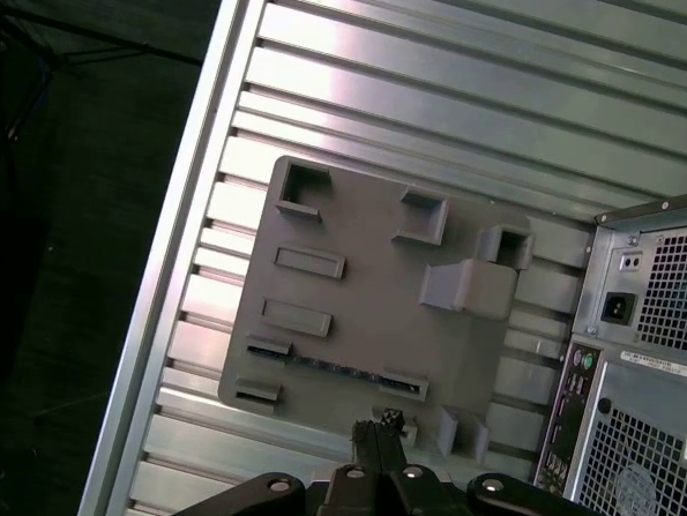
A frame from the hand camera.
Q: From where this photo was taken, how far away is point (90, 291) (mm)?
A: About 1153 mm
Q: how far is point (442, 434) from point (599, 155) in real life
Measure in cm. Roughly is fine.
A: About 27 cm
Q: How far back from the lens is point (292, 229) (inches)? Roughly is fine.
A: About 15 in
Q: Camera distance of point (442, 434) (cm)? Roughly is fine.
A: About 35 cm
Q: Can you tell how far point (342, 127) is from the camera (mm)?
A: About 385 mm
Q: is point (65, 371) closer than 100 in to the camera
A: Yes
